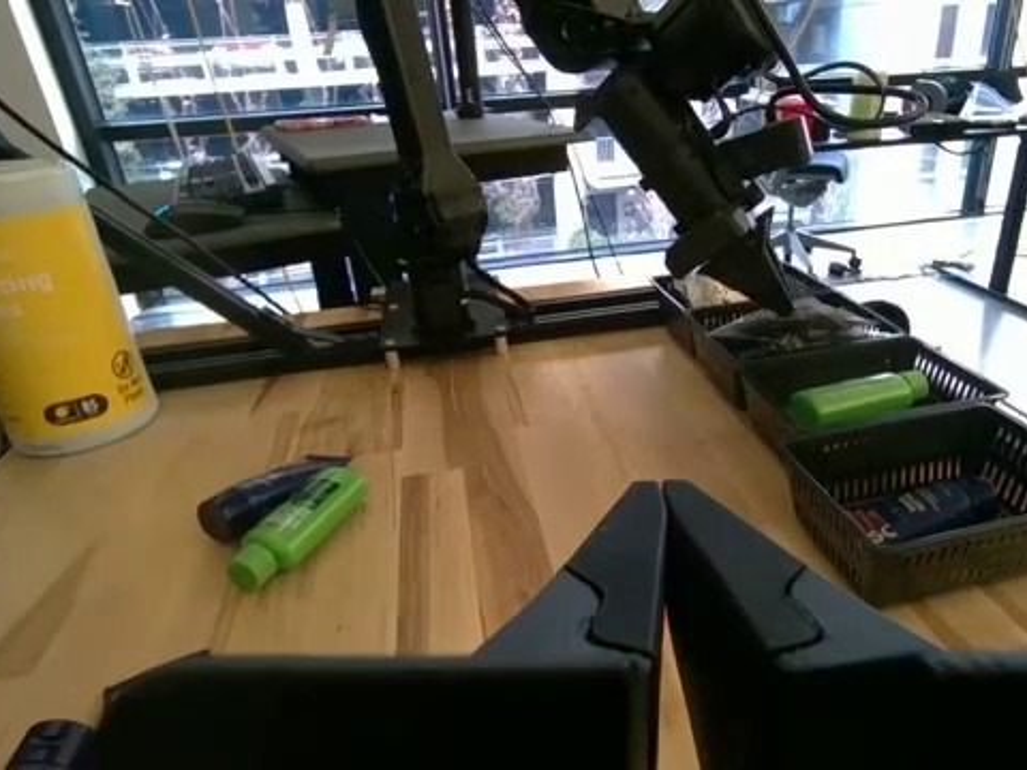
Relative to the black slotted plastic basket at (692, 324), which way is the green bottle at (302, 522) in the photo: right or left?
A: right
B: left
B
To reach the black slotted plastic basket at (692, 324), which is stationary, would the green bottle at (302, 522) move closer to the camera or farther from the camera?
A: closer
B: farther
B
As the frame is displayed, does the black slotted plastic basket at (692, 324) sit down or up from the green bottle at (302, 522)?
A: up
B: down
A
